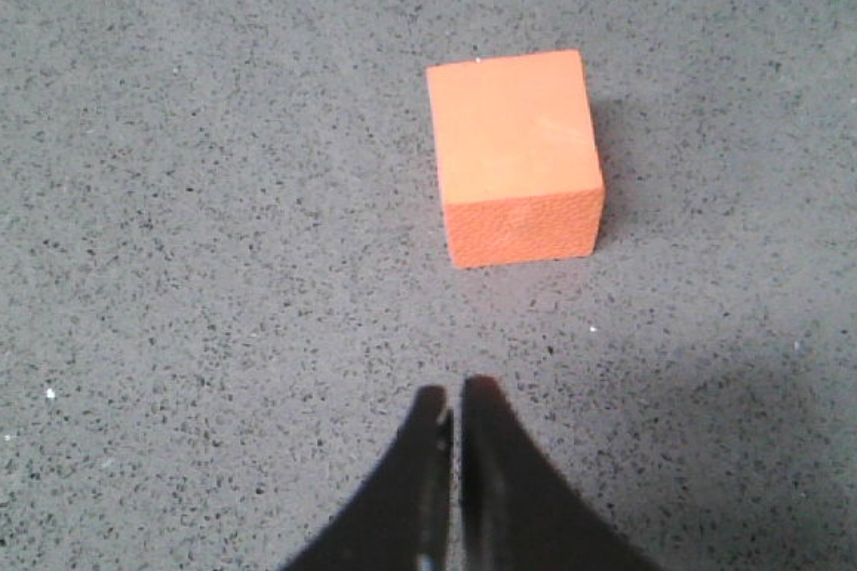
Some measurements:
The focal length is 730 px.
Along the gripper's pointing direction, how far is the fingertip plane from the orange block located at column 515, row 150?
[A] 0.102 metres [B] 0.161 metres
[B] 0.161 metres
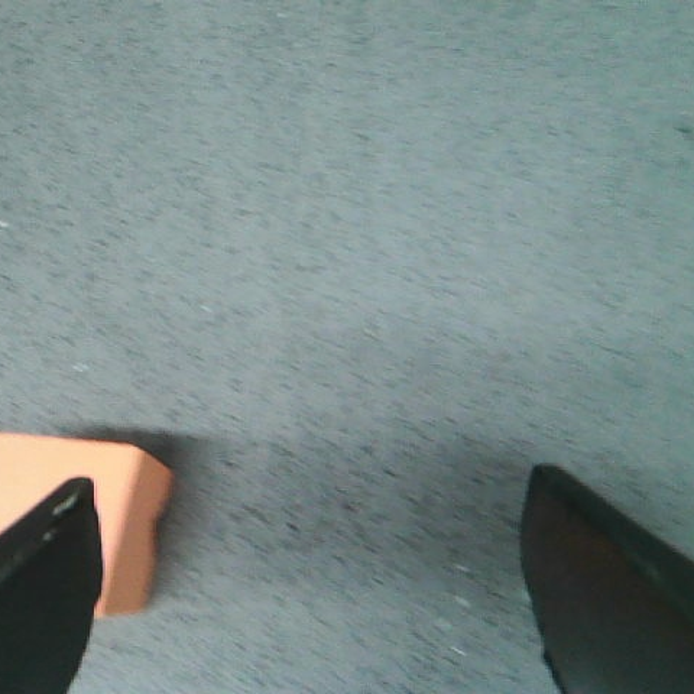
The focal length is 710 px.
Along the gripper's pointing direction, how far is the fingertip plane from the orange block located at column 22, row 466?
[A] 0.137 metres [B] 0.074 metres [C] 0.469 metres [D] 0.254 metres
[A] 0.137 metres
